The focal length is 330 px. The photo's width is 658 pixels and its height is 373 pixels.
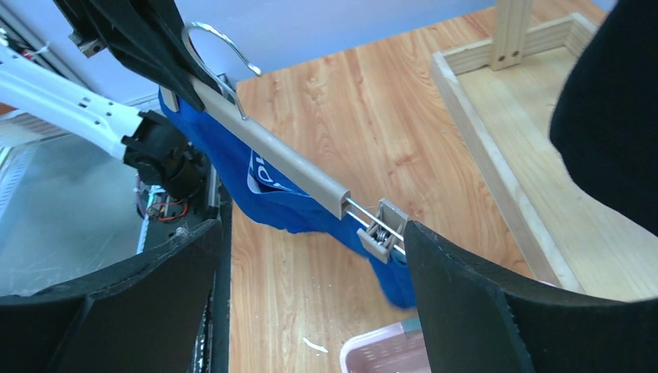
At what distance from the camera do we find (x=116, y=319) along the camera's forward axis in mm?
75

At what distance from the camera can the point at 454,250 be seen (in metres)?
0.106

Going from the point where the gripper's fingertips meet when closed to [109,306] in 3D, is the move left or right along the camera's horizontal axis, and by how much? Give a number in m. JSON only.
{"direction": "left", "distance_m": 0.042}

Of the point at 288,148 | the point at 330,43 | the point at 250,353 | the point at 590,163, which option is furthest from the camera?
the point at 330,43

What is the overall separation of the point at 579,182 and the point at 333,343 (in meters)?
0.314

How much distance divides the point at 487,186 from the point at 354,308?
24.1 cm

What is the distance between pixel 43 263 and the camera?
1.852 feet

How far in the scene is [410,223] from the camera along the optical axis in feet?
0.462

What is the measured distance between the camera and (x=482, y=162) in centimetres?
45.1

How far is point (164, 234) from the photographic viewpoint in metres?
0.534

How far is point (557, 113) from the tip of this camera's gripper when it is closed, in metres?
0.147

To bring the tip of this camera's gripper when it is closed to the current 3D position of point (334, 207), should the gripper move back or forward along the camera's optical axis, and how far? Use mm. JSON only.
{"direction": "forward", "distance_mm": 58}

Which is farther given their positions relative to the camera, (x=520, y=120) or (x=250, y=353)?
(x=520, y=120)

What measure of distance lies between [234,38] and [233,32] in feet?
0.047

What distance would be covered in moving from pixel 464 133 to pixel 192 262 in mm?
464

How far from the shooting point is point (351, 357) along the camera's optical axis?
312 mm

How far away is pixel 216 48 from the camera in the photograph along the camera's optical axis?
0.705m

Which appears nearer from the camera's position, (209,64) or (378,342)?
(378,342)

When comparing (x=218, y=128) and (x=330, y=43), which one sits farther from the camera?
(x=330, y=43)

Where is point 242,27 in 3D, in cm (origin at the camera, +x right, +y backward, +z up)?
(-17.0, -67.5, 31.9)

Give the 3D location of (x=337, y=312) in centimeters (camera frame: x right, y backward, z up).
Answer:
(1.4, -41.0, -15.7)

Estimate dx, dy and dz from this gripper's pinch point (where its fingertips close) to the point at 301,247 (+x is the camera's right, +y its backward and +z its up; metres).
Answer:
(-0.029, -0.322, -0.069)

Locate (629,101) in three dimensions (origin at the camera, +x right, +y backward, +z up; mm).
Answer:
(122, -132, 33)

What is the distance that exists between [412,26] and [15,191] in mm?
909

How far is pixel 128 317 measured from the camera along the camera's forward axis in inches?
3.13

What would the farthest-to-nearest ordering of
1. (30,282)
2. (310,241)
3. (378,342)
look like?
(30,282)
(310,241)
(378,342)

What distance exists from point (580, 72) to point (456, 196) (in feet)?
1.053
